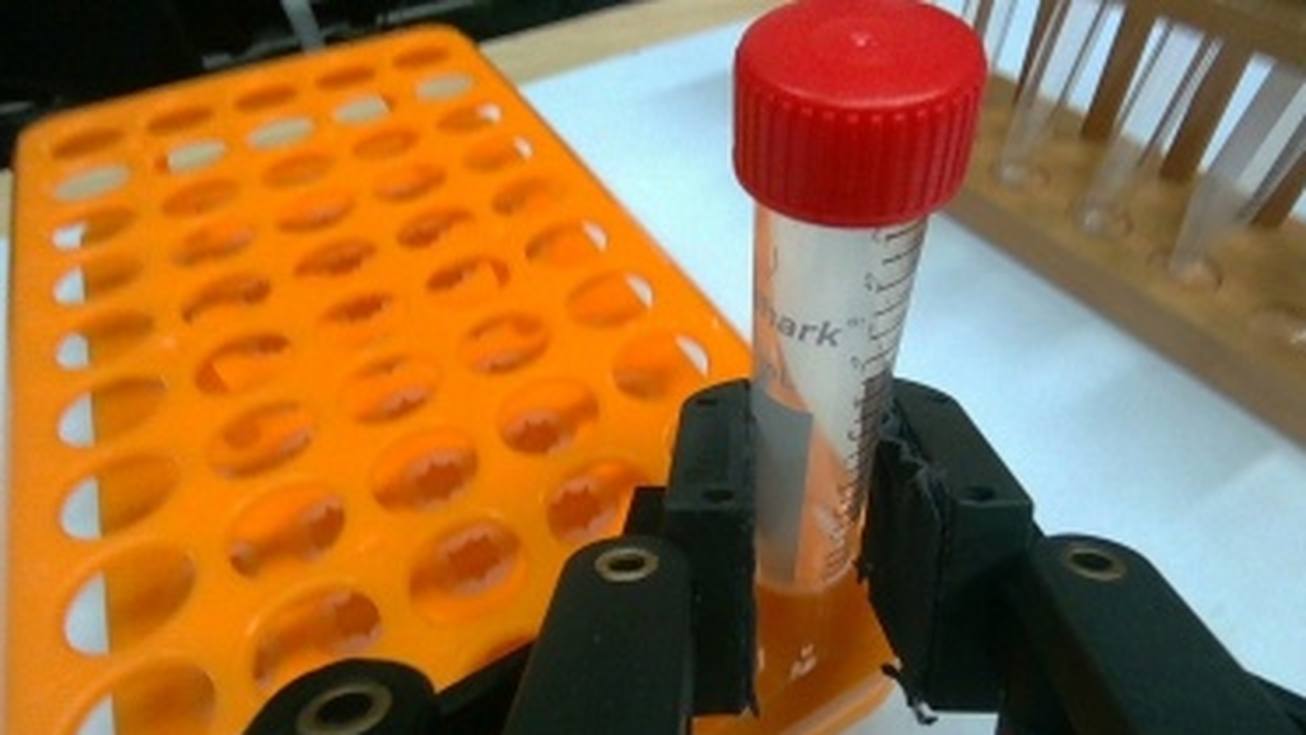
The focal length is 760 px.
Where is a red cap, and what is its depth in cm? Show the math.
Position in the image: (859, 78)
Endpoints: (737, 113), (975, 113)
Apparent size = 975 - 737 = 238 px
Actual size ≈ 1.6 cm
Distance from the camera = focal length × actual size / apparent size = 760 × 1.6 / 238 = 5.1 cm
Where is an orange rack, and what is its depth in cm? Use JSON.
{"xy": [369, 341], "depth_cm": 14.9}
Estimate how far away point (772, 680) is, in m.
0.092
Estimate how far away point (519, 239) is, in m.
0.169
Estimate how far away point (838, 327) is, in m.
0.064
